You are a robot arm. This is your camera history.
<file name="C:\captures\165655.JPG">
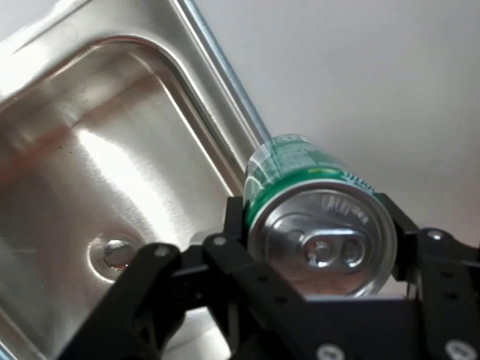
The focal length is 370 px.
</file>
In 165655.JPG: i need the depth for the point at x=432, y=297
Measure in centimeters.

~8.8 cm.

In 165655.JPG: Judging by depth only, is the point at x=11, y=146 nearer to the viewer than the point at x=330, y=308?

No.

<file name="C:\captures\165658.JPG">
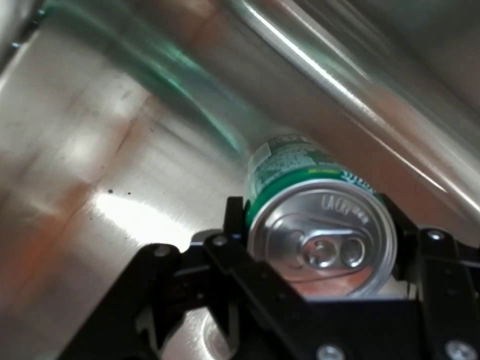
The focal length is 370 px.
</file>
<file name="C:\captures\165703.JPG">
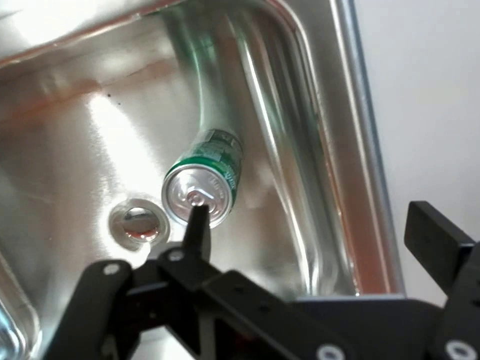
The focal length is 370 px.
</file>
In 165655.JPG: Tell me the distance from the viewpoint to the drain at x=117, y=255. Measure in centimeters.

~41.0 cm.

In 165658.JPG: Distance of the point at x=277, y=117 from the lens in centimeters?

~20.6 cm.

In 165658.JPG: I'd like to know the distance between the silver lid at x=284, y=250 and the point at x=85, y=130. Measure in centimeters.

~12.6 cm.

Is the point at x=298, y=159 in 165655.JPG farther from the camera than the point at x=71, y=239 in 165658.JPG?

No.

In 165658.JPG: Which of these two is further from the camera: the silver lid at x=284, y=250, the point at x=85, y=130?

The point at x=85, y=130.

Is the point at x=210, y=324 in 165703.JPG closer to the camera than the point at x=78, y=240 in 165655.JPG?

Yes.

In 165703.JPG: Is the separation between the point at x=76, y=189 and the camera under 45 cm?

Yes.

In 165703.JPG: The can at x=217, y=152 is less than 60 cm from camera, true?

Yes.

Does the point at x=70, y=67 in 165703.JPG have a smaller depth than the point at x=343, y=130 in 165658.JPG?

No.

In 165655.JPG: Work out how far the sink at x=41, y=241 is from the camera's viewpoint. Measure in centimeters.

~40.5 cm.

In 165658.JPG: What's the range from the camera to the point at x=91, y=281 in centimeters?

~23.0 cm.

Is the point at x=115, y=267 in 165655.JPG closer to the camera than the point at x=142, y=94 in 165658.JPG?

No.

